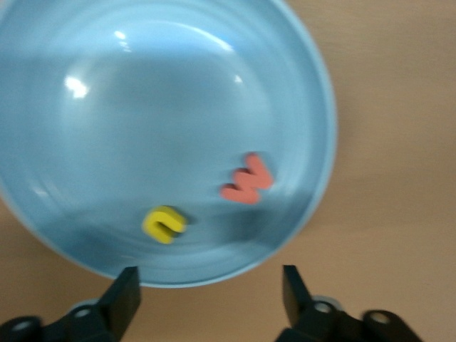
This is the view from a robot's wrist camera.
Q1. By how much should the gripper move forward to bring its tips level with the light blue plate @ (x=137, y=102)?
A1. 1.6 cm

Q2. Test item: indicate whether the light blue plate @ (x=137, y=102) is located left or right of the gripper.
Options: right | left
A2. left

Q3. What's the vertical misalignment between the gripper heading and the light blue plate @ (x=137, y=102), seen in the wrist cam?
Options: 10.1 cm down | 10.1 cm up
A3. 10.1 cm up

